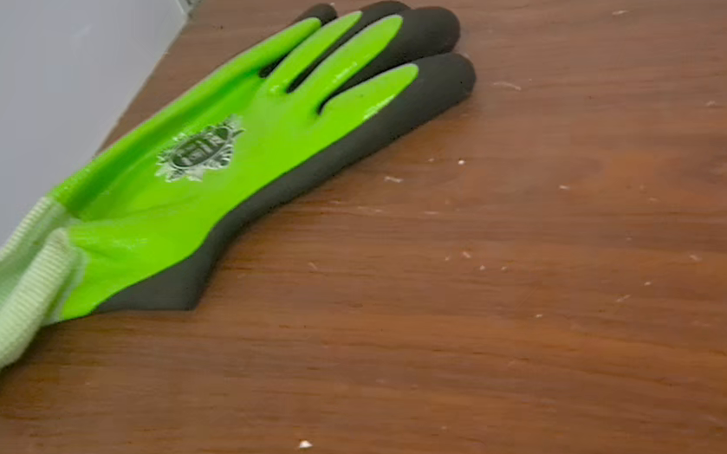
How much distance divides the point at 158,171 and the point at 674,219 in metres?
0.229

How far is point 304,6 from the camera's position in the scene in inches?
15.04

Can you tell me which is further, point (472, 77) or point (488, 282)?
point (472, 77)

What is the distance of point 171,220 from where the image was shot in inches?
10.17

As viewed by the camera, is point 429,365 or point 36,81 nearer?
point 429,365

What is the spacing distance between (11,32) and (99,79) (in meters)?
0.050

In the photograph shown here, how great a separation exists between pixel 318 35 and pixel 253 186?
0.319ft

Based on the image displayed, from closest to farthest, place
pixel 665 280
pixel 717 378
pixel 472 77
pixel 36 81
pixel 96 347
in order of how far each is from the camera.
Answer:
pixel 717 378 < pixel 665 280 < pixel 96 347 < pixel 472 77 < pixel 36 81

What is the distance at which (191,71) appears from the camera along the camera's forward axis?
0.375 meters

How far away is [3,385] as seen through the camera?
24.3cm

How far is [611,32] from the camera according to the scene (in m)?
0.266

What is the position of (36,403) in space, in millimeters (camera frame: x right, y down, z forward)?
(-118, 63, 230)

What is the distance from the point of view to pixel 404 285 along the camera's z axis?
0.208 metres

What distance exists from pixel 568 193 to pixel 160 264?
16.2cm

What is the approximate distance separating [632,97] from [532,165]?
0.174 ft

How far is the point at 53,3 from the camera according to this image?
1.321 ft

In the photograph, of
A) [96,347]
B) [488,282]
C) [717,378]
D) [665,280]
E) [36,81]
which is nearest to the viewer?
[717,378]

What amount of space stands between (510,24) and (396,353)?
179 millimetres

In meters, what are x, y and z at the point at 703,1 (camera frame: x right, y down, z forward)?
(0.158, -0.097, 0.266)

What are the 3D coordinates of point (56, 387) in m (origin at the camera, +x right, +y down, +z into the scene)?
(-0.112, 0.058, 0.232)

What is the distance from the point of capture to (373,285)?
21.3 cm

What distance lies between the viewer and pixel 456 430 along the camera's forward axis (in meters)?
0.162

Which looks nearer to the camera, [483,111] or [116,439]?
[116,439]
